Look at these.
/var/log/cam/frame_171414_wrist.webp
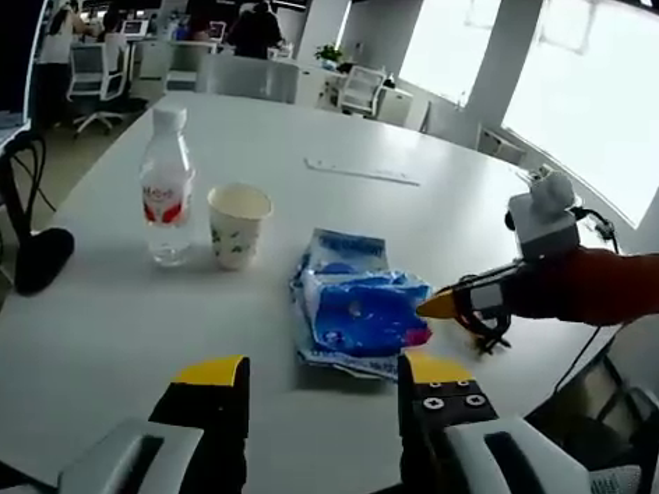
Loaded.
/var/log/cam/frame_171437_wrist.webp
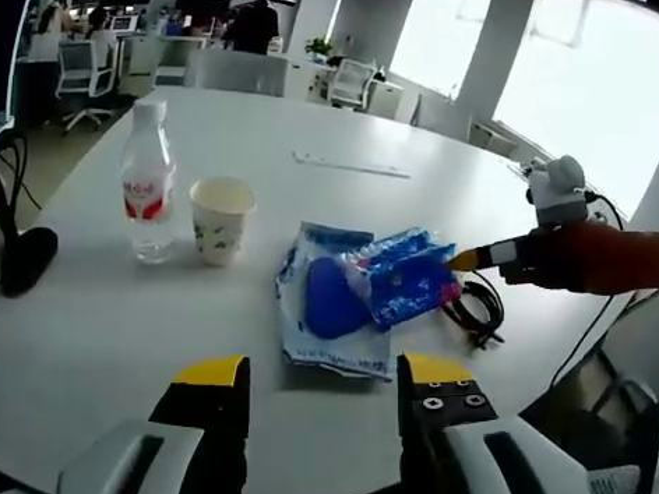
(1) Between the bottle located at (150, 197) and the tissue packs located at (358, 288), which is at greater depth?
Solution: tissue packs
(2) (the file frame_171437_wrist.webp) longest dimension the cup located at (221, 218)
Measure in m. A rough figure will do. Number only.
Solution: 0.10
